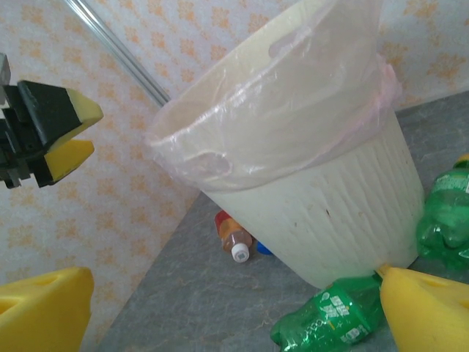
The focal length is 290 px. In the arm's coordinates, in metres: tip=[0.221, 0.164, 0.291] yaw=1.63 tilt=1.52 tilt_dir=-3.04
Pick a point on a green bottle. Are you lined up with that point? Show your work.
Green bottle: pixel (346, 311)
Where the gripper would land if it went straight down: below the picture
Error right in the picture: about -0.030 m
Error up in the picture: about 0.123 m
Picture right, in the arm's axes = (cos(yaw), sin(yaw)) = (cos(1.63), sin(1.63)) = (-0.059, 0.998)
Picture up, in the arm's axes = (-sin(yaw), cos(yaw)) = (-0.998, -0.059)
Move = error right * picture right + error up * picture up = -0.030 * (-0.059, 0.998) + 0.123 * (-0.998, -0.059) = (-0.121, -0.037) m
Goal = tip + move = (0.221, 0.164) + (-0.121, -0.037) = (0.100, 0.127) m
Distance to move = sqrt((-0.121)^2 + (-0.037)^2) = 0.127 m
Lined up (within 0.02 m)? 0.127 >= 0.02, so no
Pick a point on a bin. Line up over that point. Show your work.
Bin: pixel (287, 133)
Where the gripper would land if it went straight down: below the picture
Error right in the picture: about 0.026 m
Error up in the picture: about 0.143 m
Picture right, in the arm's axes = (cos(yaw), sin(yaw)) = (cos(1.63), sin(1.63)) = (-0.059, 0.998)
Picture up, in the arm's axes = (-sin(yaw), cos(yaw)) = (-0.998, -0.059)
Move = error right * picture right + error up * picture up = 0.026 * (-0.059, 0.998) + 0.143 * (-0.998, -0.059) = (-0.144, 0.018) m
Goal = tip + move = (0.221, 0.164) + (-0.144, 0.018) = (0.077, 0.182) m
Distance to move = sqrt((-0.144)^2 + 0.018^2) = 0.145 m
Lined up before the move (within 0.02 m)? 0.145 >= 0.02, so no
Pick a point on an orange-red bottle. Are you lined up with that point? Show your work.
Orange-red bottle: pixel (237, 240)
Where the gripper would land if it went straight down: below the picture
Error right in the picture: about -0.179 m
Error up in the picture: about 0.335 m
Picture right, in the arm's axes = (cos(yaw), sin(yaw)) = (cos(1.63), sin(1.63)) = (-0.059, 0.998)
Picture up, in the arm's axes = (-sin(yaw), cos(yaw)) = (-0.998, -0.059)
Move = error right * picture right + error up * picture up = -0.179 * (-0.059, 0.998) + 0.335 * (-0.998, -0.059) = (-0.324, -0.198) m
Goal = tip + move = (0.221, 0.164) + (-0.324, -0.198) = (-0.103, -0.034) m
Distance to move = sqrt((-0.324)^2 + (-0.198)^2) = 0.380 m
Lined up (within 0.02 m)? 0.380 >= 0.02, so no
